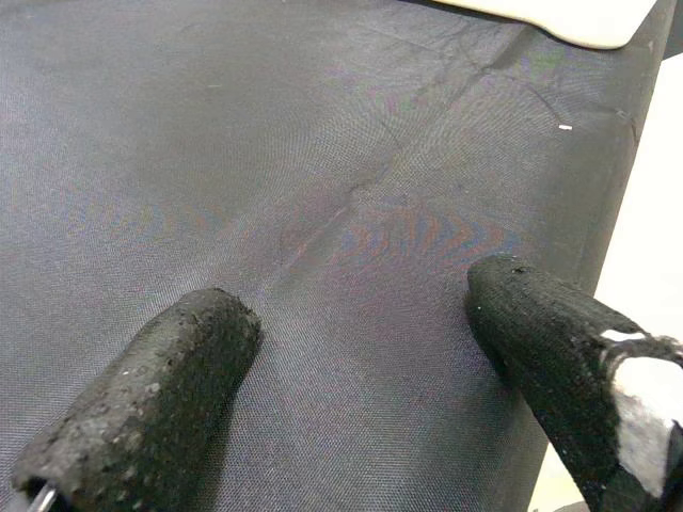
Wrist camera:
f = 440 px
Q: I'm checking: the surface at x=307, y=52 further than 11 cm from the camera?
A: Yes
Q: What's the z-distance of the surface at x=104, y=202 from the camera? Round it.
A: Roughly 14 cm.
Q: What's the depth of the surface at x=74, y=70 in this frame? Round it.
A: Around 18 cm.
Q: What's the length of the vector from the surface at x=408, y=268 to the surface at x=307, y=52? Round it.
A: That's roughly 12 cm.
Q: How far back from the lens is the surface at x=408, y=268? Round it.
A: Close to 12 cm.
Q: Give me the depth of the surface at x=565, y=228. Round it.
A: That's 13 cm.
